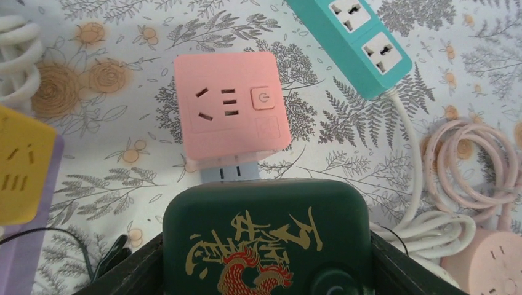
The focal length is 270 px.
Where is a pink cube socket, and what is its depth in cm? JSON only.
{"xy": [231, 101], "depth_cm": 14.8}
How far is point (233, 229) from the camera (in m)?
0.07
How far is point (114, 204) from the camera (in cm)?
20.1
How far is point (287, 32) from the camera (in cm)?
26.5
